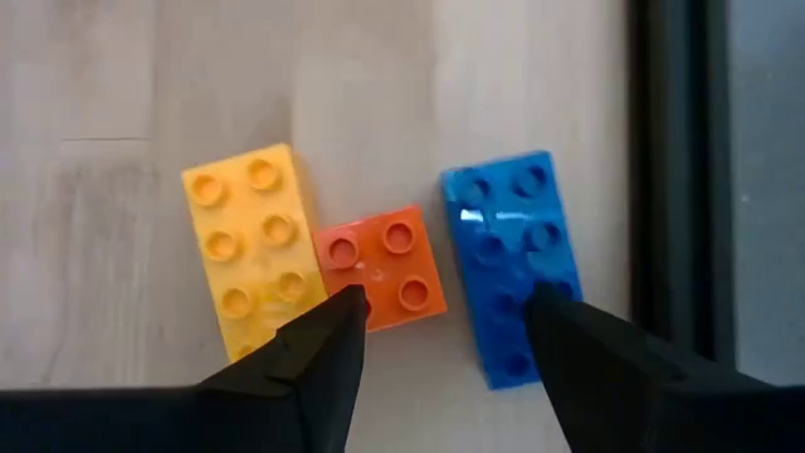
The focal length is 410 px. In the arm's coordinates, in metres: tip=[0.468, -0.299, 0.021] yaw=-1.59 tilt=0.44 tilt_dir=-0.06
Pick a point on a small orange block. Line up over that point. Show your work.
Small orange block: pixel (381, 267)
Spot straight below the gripper: (443, 298)
Gap right in the picture ≈ -0.016 m
Gap up in the picture ≈ 0.008 m
Picture right, in the arm's axes = (cos(yaw), sin(yaw)) = (cos(-1.59), sin(-1.59)) = (-0.019, -1.000)
Picture up, in the arm's axes = (-sin(yaw), cos(yaw)) = (1.000, -0.019)
Move = gap right × picture right + gap up × picture up = -0.016 × (-0.019, -1.000) + 0.008 × (1.000, -0.019) = (0.008, 0.016) m
Goal = tip + move = (0.468, -0.299) + (0.008, 0.016) = (0.476, -0.283) m
Length of the move = √(0.008² + 0.016²) = 0.018 m
Lined up already (within 0.02 m)? 0.018 < 0.02, so yes
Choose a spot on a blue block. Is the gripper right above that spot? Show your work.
Blue block: pixel (515, 262)
Spot straight below the gripper: (443, 298)
Gap right in the picture ≈ 0.018 m
Gap up in the picture ≈ 0.009 m
Picture right, in the arm's axes = (cos(yaw), sin(yaw)) = (cos(-1.59), sin(-1.59)) = (-0.019, -1.000)
Picture up, in the arm's axes = (-sin(yaw), cos(yaw)) = (1.000, -0.019)
Move = gap right × picture right + gap up × picture up = 0.018 × (-0.019, -1.000) + 0.009 × (1.000, -0.019) = (0.009, -0.018) m
Goal = tip + move = (0.468, -0.299) + (0.009, -0.018) = (0.477, -0.317) m
Length of the move = √(0.009² + (-0.018)²) = 0.02012 m
Lined up (within 0.02 m)? 0.02012 ≥ 0.02, so no
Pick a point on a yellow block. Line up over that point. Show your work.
Yellow block: pixel (247, 243)
Spot straight below the gripper: (443, 298)
Gap right in the picture ≈ -0.051 m
Gap up in the picture ≈ 0.014 m
Picture right, in the arm's axes = (cos(yaw), sin(yaw)) = (cos(-1.59), sin(-1.59)) = (-0.019, -1.000)
Picture up, in the arm's axes = (-sin(yaw), cos(yaw)) = (1.000, -0.019)
Move = gap right × picture right + gap up × picture up = -0.051 × (-0.019, -1.000) + 0.014 × (1.000, -0.019) = (0.015, 0.051) m
Goal = tip + move = (0.468, -0.299) + (0.015, 0.051) = (0.483, -0.248) m
Length of the move = √(0.015² + 0.051²) = 0.053 m
Lined up already (within 0.02 m)? 0.053 ≥ 0.02, so no
